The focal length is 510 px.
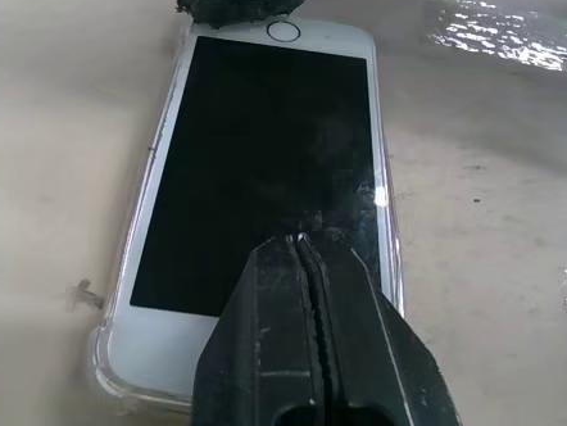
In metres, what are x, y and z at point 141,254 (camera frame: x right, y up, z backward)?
(-0.030, -0.009, -0.104)

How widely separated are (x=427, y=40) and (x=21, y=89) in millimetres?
137

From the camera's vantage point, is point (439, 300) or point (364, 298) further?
point (439, 300)

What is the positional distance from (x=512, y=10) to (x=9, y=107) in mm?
196

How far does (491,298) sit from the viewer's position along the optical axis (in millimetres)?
119

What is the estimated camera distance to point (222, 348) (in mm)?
67

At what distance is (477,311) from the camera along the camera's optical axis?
11.5 cm

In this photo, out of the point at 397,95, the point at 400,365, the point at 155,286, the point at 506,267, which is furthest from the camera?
the point at 397,95

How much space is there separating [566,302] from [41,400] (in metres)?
0.117

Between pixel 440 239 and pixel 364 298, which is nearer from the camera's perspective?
pixel 364 298

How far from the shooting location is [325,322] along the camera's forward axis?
6.7cm

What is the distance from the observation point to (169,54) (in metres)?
0.151

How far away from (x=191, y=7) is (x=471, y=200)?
0.317 ft

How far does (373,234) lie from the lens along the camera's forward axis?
0.118m

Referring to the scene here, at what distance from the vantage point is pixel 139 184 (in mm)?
116

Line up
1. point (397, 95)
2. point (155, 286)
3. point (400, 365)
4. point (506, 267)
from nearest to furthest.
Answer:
point (400, 365)
point (155, 286)
point (506, 267)
point (397, 95)

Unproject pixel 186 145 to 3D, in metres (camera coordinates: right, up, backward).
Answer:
(-0.024, 0.017, -0.124)

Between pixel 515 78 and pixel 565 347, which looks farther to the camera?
pixel 515 78

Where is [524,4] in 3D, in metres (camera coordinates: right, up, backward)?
(0.102, 0.088, -0.223)

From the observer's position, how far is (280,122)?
0.446 ft

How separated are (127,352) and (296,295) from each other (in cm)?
3.9

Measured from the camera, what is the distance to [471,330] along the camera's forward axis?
0.112 metres

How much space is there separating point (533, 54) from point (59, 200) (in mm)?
175
